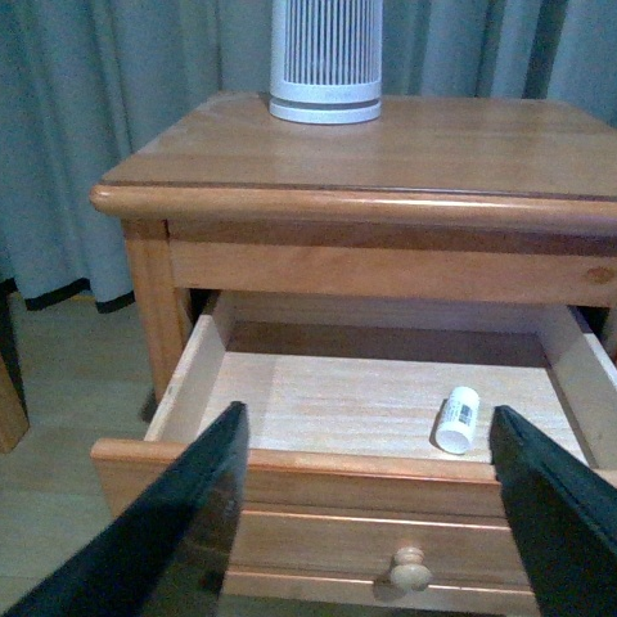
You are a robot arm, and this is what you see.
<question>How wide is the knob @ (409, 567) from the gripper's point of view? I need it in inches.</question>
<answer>Approx. 0.9 in.</answer>
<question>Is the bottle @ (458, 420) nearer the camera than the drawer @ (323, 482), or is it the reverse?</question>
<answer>The drawer.</answer>
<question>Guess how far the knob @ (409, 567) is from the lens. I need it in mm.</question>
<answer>Approx. 304 mm.</answer>
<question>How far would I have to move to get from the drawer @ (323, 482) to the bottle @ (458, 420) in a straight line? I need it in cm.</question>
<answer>Approx. 17.2 cm.</answer>
